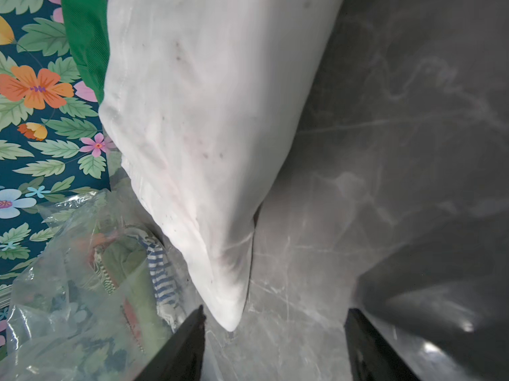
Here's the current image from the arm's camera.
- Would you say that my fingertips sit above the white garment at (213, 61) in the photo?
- No
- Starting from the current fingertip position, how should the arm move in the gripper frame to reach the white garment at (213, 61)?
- Left by 2.1 cm / up by 9.2 cm / forward by 3.5 cm
